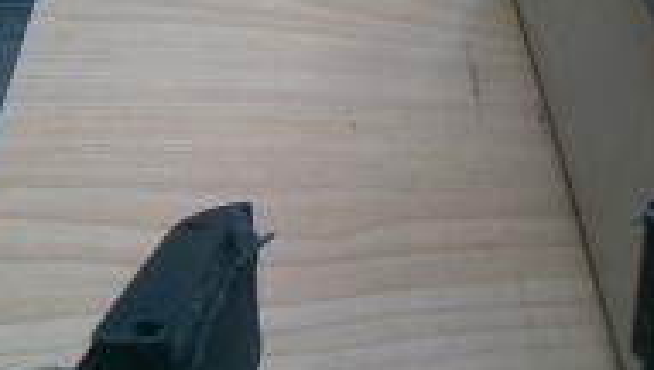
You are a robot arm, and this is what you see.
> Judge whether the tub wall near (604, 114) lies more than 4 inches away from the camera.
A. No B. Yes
B
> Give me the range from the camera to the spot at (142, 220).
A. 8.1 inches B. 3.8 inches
A
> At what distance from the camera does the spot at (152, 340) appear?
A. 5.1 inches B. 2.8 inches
B
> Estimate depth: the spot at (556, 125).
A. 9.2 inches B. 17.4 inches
A
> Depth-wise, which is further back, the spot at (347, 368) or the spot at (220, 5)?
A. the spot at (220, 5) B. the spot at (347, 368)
A
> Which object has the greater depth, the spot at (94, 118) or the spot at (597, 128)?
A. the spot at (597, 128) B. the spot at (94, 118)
B
